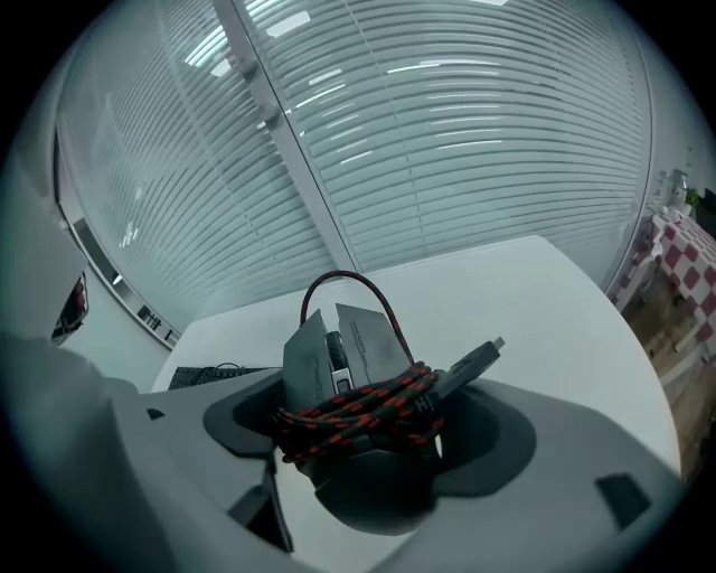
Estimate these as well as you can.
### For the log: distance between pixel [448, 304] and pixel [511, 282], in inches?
approx 6.2 inches

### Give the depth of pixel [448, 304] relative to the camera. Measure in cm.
About 30.5 centimetres from the camera.

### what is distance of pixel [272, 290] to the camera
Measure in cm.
About 54.3 centimetres.

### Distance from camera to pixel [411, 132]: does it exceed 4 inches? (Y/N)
Y

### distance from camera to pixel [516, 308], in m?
Around 0.247 metres.

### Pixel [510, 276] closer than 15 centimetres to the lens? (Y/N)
N

